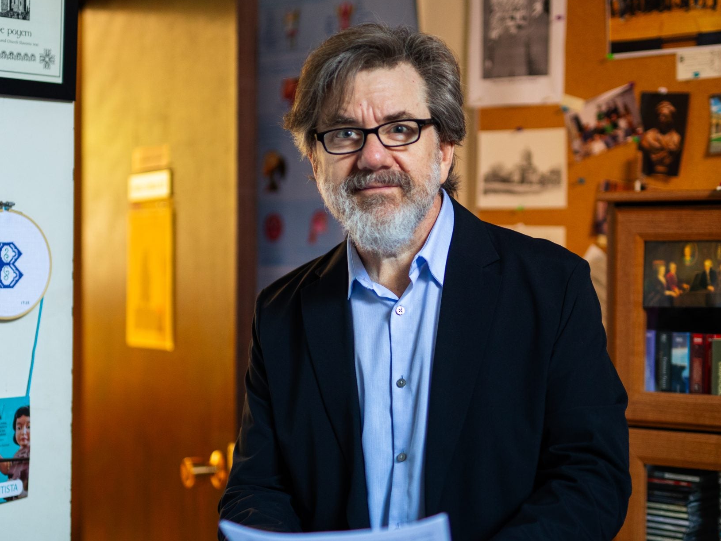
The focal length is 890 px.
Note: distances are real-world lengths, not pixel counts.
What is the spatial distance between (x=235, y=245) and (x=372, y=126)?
1171 millimetres

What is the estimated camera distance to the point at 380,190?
4.64ft

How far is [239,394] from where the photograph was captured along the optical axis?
8.29 feet

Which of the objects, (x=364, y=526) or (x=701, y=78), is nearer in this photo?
(x=364, y=526)

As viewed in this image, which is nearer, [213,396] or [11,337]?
[11,337]

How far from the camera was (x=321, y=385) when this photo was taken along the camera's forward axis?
1.35 m

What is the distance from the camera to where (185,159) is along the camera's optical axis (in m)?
2.73

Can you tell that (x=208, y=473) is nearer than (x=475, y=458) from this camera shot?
No

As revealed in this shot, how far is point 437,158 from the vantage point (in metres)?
1.46

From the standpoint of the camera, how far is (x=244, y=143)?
2.52 m

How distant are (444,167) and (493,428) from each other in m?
0.50

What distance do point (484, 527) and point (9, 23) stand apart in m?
1.18

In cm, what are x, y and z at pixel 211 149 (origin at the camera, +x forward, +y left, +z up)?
(261, 43, 35)

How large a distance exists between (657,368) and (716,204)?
379mm

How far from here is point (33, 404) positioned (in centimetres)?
163

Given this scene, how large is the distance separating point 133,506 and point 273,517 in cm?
180

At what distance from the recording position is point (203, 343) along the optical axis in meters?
2.63

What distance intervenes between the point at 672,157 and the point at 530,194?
40 cm

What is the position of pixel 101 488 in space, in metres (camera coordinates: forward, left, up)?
(3.11, 0.90, -0.76)

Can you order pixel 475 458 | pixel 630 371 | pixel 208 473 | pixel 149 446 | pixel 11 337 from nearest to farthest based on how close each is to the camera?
pixel 475 458, pixel 11 337, pixel 630 371, pixel 208 473, pixel 149 446

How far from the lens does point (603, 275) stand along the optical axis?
2357 millimetres

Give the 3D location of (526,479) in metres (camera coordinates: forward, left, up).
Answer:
(1.25, -0.24, -0.30)

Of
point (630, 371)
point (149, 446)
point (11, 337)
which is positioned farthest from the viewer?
point (149, 446)
